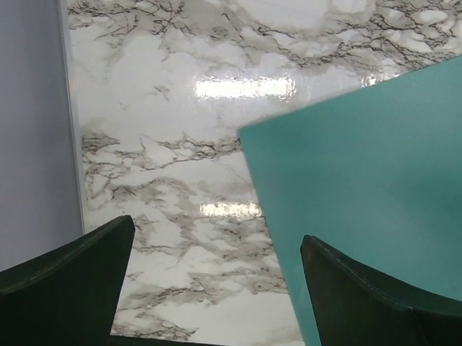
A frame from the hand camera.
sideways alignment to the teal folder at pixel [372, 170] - Right 5.6 in.
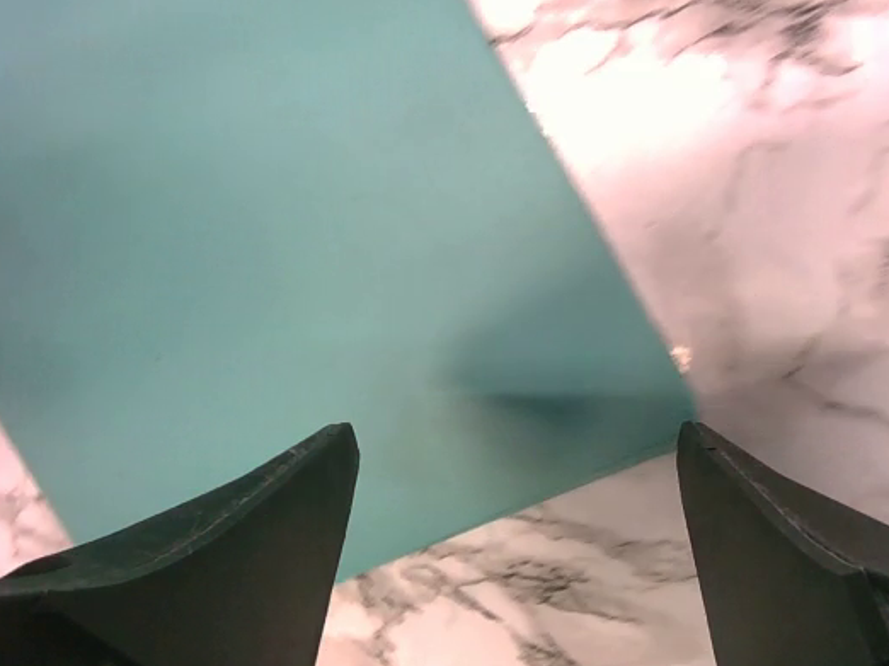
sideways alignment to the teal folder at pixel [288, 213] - Left 2.5 in.
